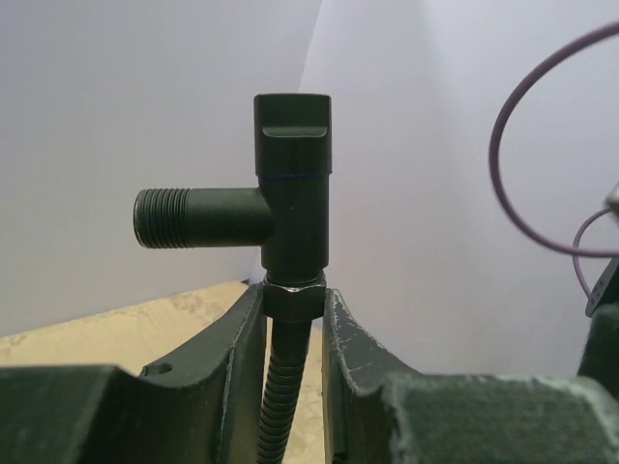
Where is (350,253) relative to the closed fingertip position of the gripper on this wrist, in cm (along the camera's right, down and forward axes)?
(9.7, 2.3, 81.7)

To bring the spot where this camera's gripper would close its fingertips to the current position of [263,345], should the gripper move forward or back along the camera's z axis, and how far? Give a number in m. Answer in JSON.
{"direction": "back", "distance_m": 0.025}

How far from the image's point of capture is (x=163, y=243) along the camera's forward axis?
13.0cm

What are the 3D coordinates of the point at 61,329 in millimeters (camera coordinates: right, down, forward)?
(-467, 173, 685)

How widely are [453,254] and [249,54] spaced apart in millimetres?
638

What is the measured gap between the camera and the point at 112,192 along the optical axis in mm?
710

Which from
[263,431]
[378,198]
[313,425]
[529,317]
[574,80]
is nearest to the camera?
[263,431]

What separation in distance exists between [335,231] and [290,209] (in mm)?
863

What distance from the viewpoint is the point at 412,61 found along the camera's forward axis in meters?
0.838

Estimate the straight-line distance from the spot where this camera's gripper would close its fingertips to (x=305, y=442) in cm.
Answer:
54.4

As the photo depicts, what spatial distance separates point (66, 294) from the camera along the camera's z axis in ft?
2.295

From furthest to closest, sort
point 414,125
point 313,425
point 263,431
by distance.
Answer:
point 414,125, point 313,425, point 263,431

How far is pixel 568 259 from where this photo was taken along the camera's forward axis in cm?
71.0

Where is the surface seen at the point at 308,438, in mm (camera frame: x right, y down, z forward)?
(-12, 330, 608)

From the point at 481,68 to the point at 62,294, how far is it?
0.930 meters

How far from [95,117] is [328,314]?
686 mm

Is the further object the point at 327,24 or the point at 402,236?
the point at 327,24

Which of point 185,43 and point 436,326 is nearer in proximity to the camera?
point 185,43

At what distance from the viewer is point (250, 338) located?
9.9cm

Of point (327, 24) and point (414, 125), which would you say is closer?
point (414, 125)

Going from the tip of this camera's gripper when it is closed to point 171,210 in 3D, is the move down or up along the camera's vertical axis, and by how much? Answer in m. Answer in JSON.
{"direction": "up", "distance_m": 0.033}

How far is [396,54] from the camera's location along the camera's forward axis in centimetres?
85.8

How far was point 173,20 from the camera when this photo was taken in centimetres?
68.4

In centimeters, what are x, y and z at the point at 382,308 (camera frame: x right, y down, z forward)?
(16.4, 18.1, 92.6)

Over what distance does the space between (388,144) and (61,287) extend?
739mm

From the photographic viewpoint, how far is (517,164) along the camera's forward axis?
74.2 cm

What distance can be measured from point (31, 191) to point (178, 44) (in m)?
0.368
